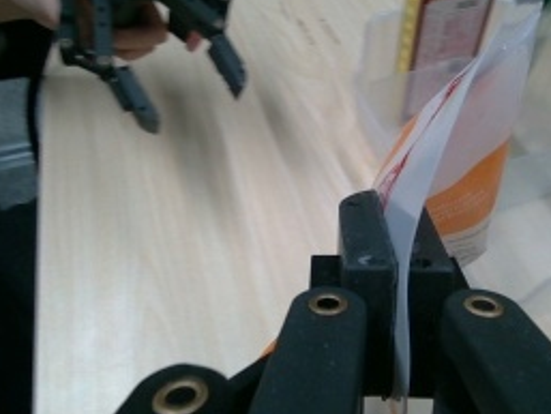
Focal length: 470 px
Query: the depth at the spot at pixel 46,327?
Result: 315 millimeters
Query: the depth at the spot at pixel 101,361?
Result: 298 millimeters
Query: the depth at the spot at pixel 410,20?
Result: 318 millimeters
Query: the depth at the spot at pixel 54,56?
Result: 495 millimeters
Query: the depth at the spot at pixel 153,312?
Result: 314 millimeters
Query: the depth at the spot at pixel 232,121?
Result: 416 millimeters
